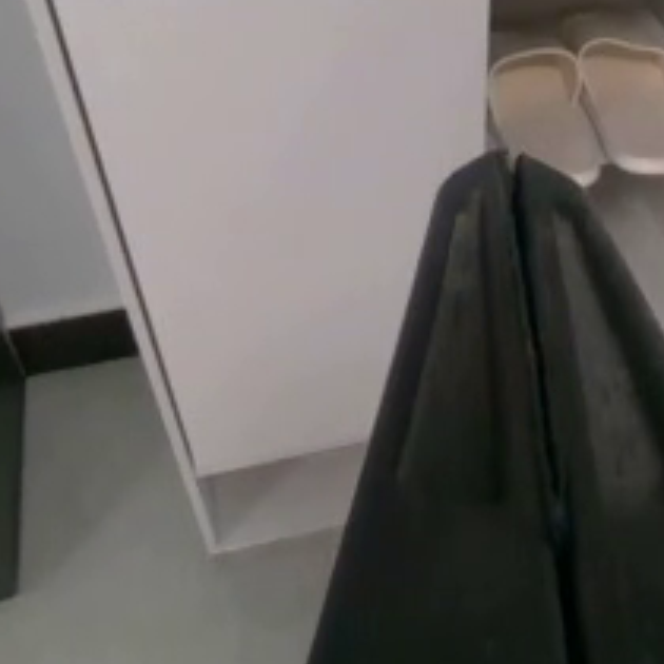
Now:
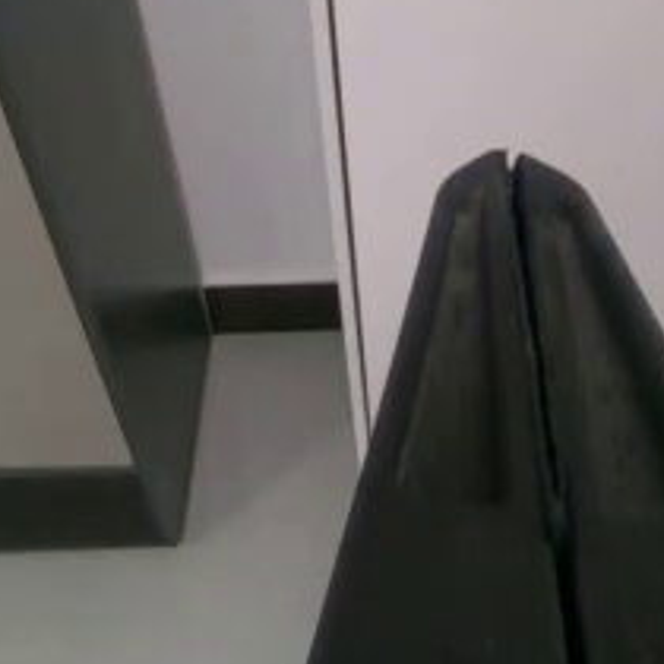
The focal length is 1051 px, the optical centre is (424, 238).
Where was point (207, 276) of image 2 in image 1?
[9, 317]
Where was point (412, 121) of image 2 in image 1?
[161, 128]
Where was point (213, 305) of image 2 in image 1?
[21, 346]
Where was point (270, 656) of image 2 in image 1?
out of view
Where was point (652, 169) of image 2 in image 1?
[410, 143]
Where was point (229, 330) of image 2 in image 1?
[44, 369]
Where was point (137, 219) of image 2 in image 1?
out of view
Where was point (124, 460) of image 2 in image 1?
out of view
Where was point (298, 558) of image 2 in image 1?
[141, 586]
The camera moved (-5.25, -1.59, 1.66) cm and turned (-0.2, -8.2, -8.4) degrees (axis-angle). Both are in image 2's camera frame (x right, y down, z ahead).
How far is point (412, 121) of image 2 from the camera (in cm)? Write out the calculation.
In image 1: (161, 128)
Lens distortion: small
Corrected for the turn = (161, 128) rotated by (0.2, 8.2, 8.4) degrees = (334, 101)
Parallax in x = 334 - 412 = -78 px
Pixels from centre = 334 - 424 = -90 px
Depth = (focal length × move right - pixels from centre × move ahead) / parallax = (1051 × (-5.25) - (-90) × 1.66) / (-78) = (-5517.75 - (-149.4)) / (-78) = -5368.35 / (-78) = 68.8 cm
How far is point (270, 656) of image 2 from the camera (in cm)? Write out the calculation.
In image 1: out of view, so can't triangulate
Estimated depth ≈ 104.5 cm
